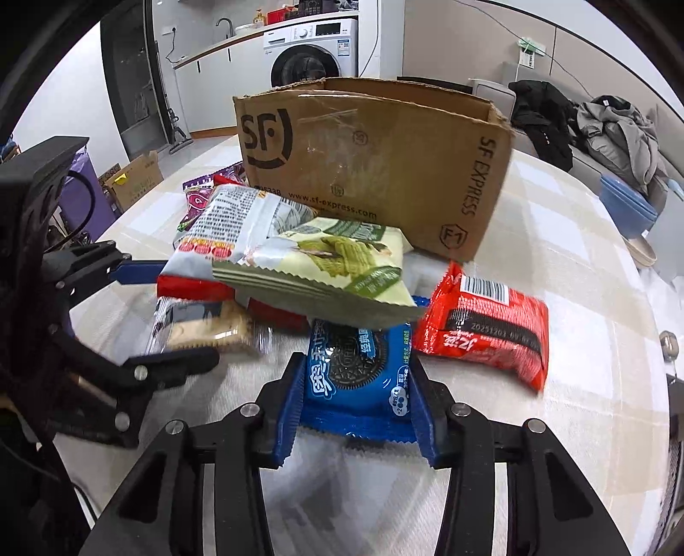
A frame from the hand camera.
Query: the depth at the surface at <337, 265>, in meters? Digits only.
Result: 0.102
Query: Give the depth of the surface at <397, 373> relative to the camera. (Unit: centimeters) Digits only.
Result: 10.7
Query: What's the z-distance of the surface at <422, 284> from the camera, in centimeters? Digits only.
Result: 17.6
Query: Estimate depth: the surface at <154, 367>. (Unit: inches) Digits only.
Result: 4.1
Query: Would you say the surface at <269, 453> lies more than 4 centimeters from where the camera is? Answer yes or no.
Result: Yes.
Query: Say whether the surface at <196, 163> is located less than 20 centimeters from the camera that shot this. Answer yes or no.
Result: No.
